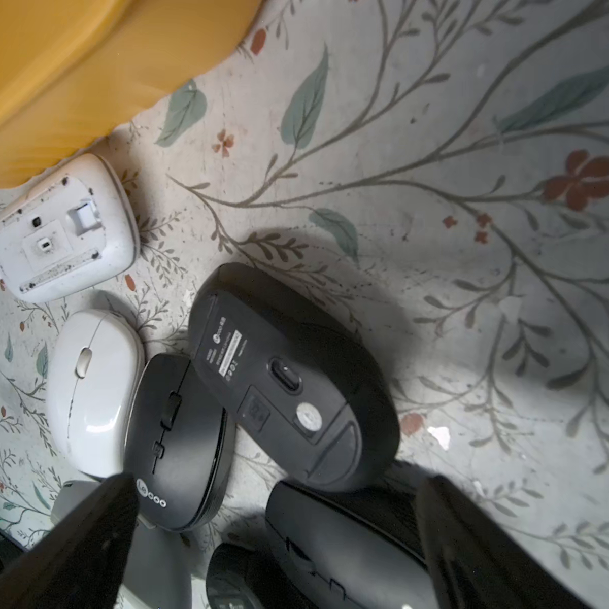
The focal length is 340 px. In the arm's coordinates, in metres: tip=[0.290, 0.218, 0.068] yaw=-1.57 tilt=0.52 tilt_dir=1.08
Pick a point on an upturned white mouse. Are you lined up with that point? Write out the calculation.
Upturned white mouse: at (61, 231)
Where the gripper would land: (321, 432)
Error right in the picture ≈ -0.145 m
Error up in the picture ≈ 0.062 m
Picture right, in the arm's axes = (cos(yaw), sin(yaw)) = (cos(-1.57), sin(-1.57)) = (0.001, -1.000)
Picture up, in the arm's axes = (-sin(yaw), cos(yaw)) = (1.000, 0.001)
Move = error right · picture right + error up · picture up = -0.145 · (0.001, -1.000) + 0.062 · (1.000, 0.001) = (0.062, 0.145) m
Target = tip + move = (0.290, 0.218) + (0.062, 0.145) = (0.352, 0.363) m
Length of the move = √(0.062² + 0.145²) = 0.158 m
Lined up (within 0.02 m)? 0.158 ≥ 0.02, so no
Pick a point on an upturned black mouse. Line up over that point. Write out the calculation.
Upturned black mouse: at (282, 379)
Where the gripper would land: (321, 432)
Error right in the picture ≈ -0.017 m
Error up in the picture ≈ 0.014 m
Picture right, in the arm's axes = (cos(yaw), sin(yaw)) = (cos(-1.57), sin(-1.57)) = (0.001, -1.000)
Picture up, in the arm's axes = (-sin(yaw), cos(yaw)) = (1.000, 0.001)
Move = error right · picture right + error up · picture up = -0.017 · (0.001, -1.000) + 0.014 · (1.000, 0.001) = (0.014, 0.017) m
Target = tip + move = (0.290, 0.218) + (0.014, 0.017) = (0.304, 0.235) m
Length of the move = √(0.014² + 0.017²) = 0.022 m
Lined up already (within 0.02 m)? 0.022 ≥ 0.02, so no
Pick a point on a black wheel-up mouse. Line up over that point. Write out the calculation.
Black wheel-up mouse: at (176, 438)
Where the gripper would land: (321, 432)
Error right in the picture ≈ -0.077 m
Error up in the picture ≈ -0.030 m
Picture right, in the arm's axes = (cos(yaw), sin(yaw)) = (cos(-1.57), sin(-1.57)) = (0.001, -1.000)
Picture up, in the arm's axes = (-sin(yaw), cos(yaw)) = (1.000, 0.001)
Move = error right · picture right + error up · picture up = -0.077 · (0.001, -1.000) + (-0.030) · (1.000, 0.001) = (-0.030, 0.077) m
Target = tip + move = (0.290, 0.218) + (-0.030, 0.077) = (0.260, 0.295) m
Length of the move = √((-0.030)² + 0.077²) = 0.083 m
Lined up already (within 0.02 m)? 0.083 ≥ 0.02, so no
